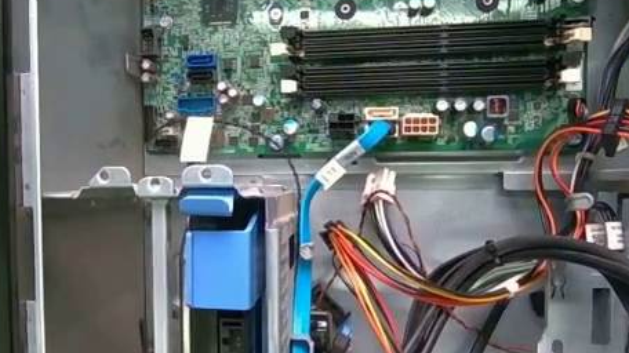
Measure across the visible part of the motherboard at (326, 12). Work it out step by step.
Actual size ≈ 24.8 cm
Edges: (142, 12), (589, 12)
Size in pixels = 589 − 142 = 447 px
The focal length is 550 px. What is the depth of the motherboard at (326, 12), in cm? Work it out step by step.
Depth = focal length × actual size ÷ size in pixels = 550 × 24.8 ÷ 447 = 30.5 cm
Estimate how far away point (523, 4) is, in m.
0.291
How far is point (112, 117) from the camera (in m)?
0.298
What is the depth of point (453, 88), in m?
0.294
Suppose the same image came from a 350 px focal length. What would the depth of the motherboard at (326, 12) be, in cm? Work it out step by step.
Depth = focal length × actual size ÷ size in pixels = 350 × 24.8 ÷ 447 = 19.4 cm
